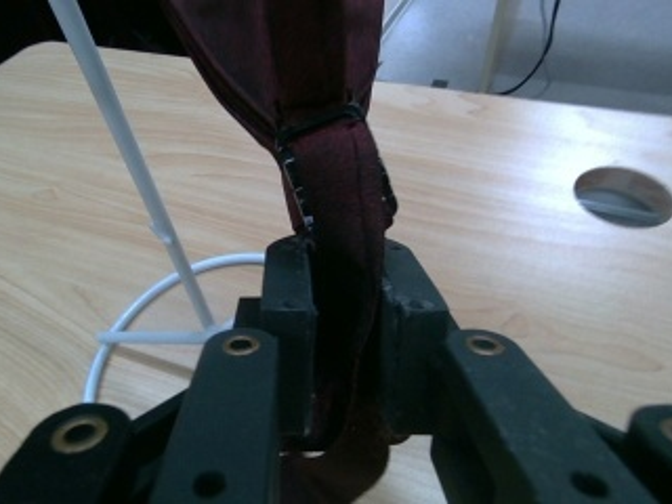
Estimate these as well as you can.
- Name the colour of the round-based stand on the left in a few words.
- White
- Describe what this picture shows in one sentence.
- A black gripper holds a strip of dark maroon fabric above a light wood-grain table, with a white stand on the left and a round hole in the tabletop on the right.
- Compute the depth of pixel (364, 332) in camera coordinates.
- The depth is 0.087 m.
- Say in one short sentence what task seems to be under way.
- A gripper is grasping a piece of dark fabric beside a white stand, perhaps to hang it up or take it down.
- Which is closer to where the photo was taken from, pixel (3, 158) or pixel (223, 349)?
- Pixel (223, 349) sits closer.
- How far does the maroon strap located at (332, 198) lie from the point of view of this shot?
- I'd say 0.085 m.
